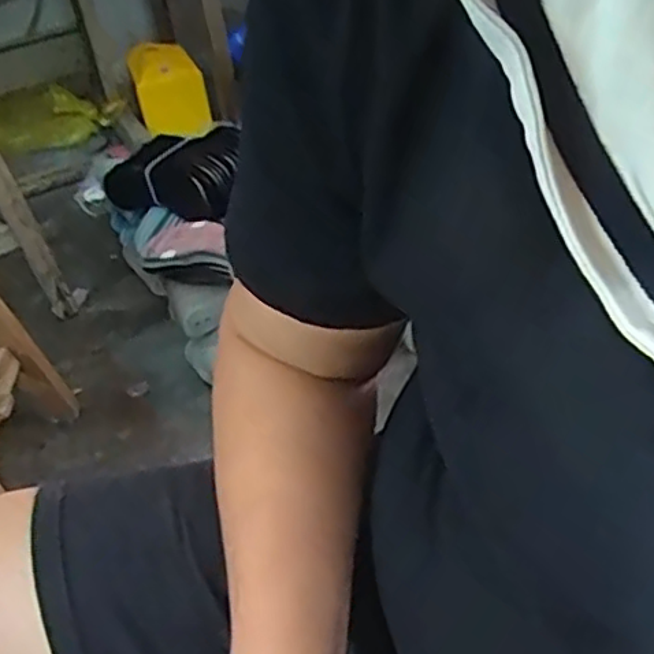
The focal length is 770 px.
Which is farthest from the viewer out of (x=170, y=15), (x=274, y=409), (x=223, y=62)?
(x=170, y=15)

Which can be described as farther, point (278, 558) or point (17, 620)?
point (17, 620)

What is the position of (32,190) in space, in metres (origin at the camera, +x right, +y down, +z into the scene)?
(-0.654, -0.302, 1.699)

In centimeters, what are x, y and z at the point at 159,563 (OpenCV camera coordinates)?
(-9.3, 13.1, 42.8)

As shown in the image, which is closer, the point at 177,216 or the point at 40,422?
the point at 40,422

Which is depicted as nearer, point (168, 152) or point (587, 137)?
point (587, 137)

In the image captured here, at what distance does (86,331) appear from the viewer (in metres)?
1.375

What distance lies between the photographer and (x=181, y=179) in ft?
4.458

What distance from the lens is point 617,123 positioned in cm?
18.5

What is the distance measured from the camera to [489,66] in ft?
0.636

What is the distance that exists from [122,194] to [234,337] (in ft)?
3.187

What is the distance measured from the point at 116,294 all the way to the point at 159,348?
14.2cm

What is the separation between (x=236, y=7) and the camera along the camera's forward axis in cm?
167.0

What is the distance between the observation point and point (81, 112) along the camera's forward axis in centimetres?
200.5

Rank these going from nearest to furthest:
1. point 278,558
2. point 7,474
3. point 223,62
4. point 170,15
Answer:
1. point 278,558
2. point 7,474
3. point 223,62
4. point 170,15

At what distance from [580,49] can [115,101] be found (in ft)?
5.995

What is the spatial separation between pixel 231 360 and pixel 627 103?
0.272m

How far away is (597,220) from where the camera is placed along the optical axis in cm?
19.3

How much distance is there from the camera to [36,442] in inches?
46.56

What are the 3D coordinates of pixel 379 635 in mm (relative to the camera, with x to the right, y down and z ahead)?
(25, 148, 371)

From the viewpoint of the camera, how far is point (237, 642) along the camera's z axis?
33.4 cm

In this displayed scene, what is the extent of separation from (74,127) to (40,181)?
29.5cm

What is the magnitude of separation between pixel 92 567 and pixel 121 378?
33.46 inches
